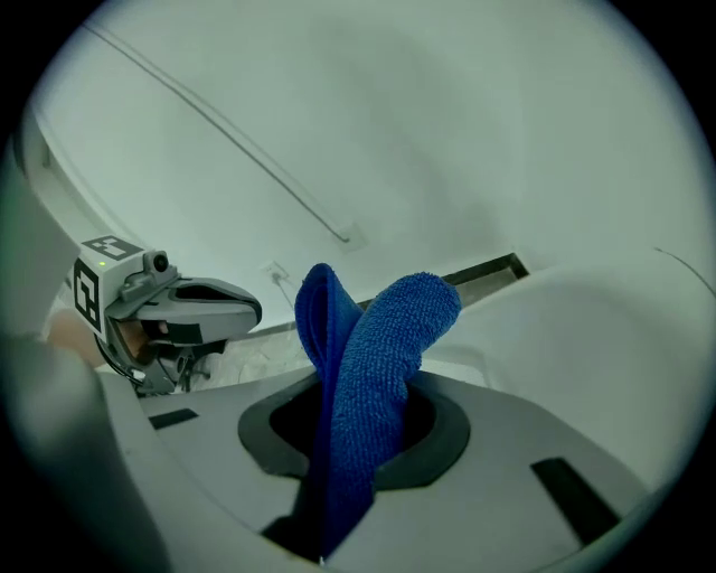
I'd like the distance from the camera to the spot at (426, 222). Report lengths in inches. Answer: 19.1
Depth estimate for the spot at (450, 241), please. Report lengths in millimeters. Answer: 535
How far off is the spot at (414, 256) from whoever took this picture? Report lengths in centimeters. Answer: 58.7
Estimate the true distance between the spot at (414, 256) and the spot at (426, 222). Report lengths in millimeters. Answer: 138
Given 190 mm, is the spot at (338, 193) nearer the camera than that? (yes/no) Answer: no
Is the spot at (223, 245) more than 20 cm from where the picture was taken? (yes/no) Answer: yes
